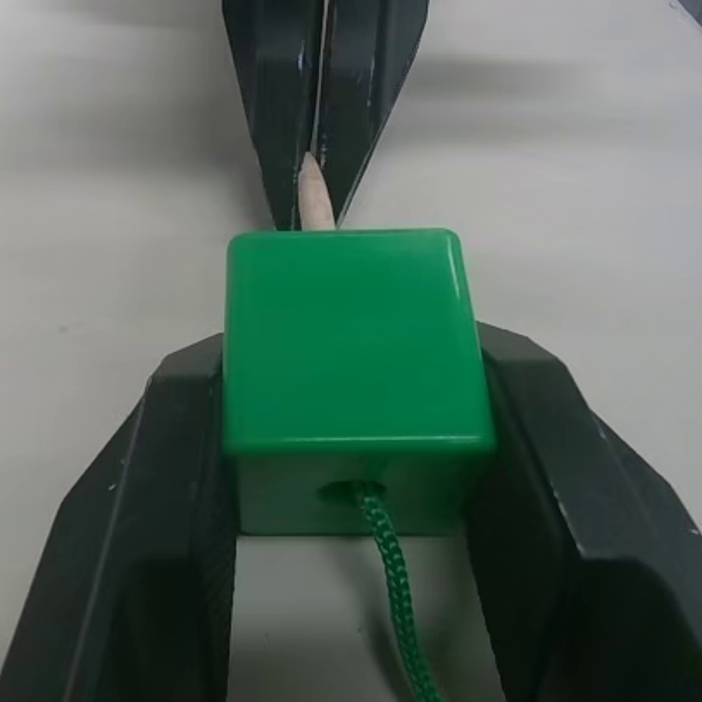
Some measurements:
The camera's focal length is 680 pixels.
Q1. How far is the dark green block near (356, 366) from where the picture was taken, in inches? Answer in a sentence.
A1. In this image, the depth of the dark green block near (356, 366) is roughly 2.9 in.

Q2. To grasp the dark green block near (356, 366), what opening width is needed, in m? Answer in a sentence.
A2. To fit around the dark green block near (356, 366), the fingers should spread 0.028 m.

